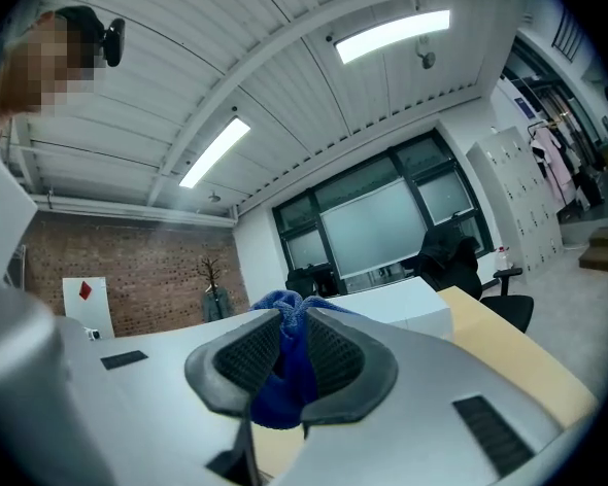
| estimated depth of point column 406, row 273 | 2.42 meters |
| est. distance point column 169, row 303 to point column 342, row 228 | 3.31 meters |
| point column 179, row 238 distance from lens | 2.47 meters |
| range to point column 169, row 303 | 1.99 meters |
